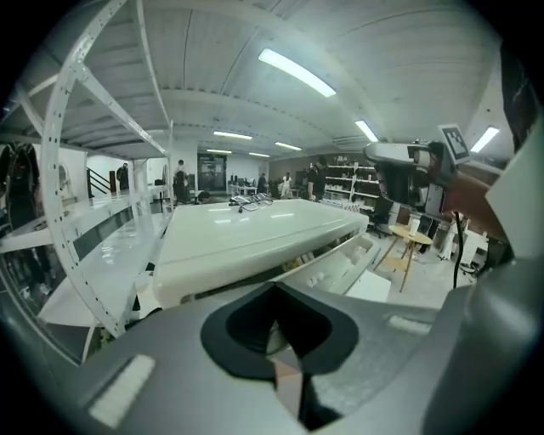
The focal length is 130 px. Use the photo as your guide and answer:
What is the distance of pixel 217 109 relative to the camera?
8.090ft

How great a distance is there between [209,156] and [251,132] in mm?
2102

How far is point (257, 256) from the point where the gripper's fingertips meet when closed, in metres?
0.031

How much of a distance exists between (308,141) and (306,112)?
2.000 m

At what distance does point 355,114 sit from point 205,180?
5.570 m

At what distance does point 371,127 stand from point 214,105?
3.967 meters

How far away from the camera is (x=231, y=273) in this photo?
0.321 ft

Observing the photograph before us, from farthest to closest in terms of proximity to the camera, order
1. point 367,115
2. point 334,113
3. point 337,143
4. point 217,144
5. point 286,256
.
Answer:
point 217,144
point 337,143
point 334,113
point 367,115
point 286,256

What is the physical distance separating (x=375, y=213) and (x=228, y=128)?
5349 millimetres

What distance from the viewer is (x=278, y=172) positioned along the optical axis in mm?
5070

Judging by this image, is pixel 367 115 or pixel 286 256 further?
pixel 367 115

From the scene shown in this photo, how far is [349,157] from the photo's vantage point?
12.505 ft

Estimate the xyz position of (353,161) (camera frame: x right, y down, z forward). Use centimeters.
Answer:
(274.4, -195.1, 373.5)

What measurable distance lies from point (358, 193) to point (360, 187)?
0.213 metres

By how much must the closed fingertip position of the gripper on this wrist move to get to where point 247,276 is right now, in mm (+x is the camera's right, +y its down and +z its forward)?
(-33, 4, 9)

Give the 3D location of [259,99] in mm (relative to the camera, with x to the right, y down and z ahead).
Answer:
(-284, -2619, 2199)

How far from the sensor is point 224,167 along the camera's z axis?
4966mm

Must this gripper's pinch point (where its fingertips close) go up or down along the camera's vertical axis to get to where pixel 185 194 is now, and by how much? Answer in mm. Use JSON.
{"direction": "up", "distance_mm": 565}

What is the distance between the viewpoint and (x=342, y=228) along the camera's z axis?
196mm

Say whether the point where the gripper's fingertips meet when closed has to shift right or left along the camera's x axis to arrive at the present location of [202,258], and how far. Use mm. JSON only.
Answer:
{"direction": "left", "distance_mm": 68}

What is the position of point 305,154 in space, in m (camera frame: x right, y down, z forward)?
(1.330, -2.621, 4.764)

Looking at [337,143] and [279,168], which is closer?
[337,143]

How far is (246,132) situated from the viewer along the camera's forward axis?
13.288 feet

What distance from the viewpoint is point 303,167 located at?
477.5 cm

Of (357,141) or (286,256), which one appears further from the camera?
(357,141)

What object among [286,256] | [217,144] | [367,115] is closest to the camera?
[286,256]

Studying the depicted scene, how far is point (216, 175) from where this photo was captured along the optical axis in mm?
4981
